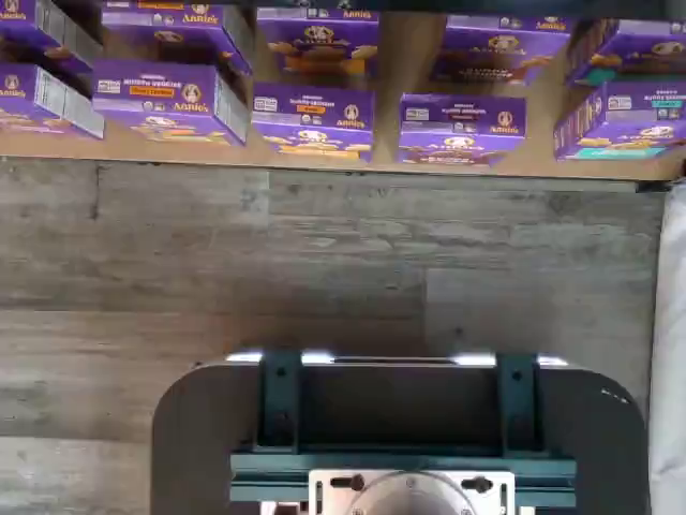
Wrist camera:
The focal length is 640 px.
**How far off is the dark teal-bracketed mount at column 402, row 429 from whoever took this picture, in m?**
0.676

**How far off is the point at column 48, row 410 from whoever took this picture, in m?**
1.036

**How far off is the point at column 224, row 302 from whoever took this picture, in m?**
1.023

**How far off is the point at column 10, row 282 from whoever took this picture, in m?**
1.039

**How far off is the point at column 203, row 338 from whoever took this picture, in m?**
1.024

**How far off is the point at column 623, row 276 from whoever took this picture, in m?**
1.003

